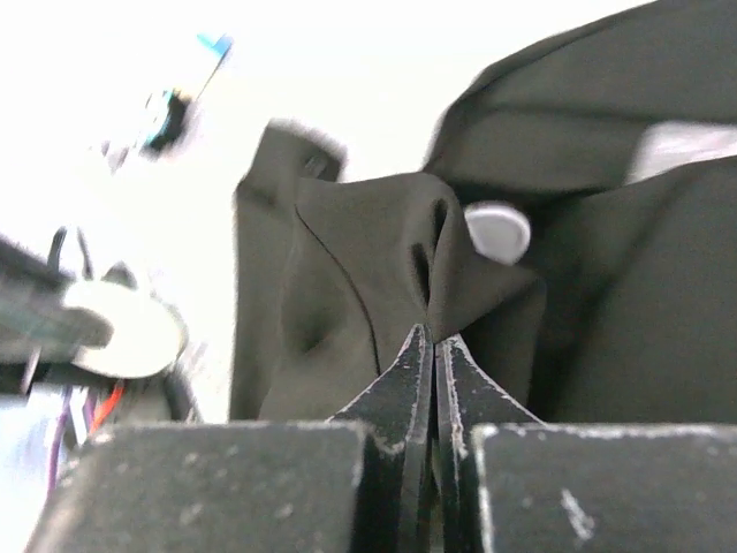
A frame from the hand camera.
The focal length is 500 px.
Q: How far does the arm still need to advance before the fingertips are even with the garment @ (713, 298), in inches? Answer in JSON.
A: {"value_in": 1.1}
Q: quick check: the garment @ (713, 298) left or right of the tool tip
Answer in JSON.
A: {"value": "right"}
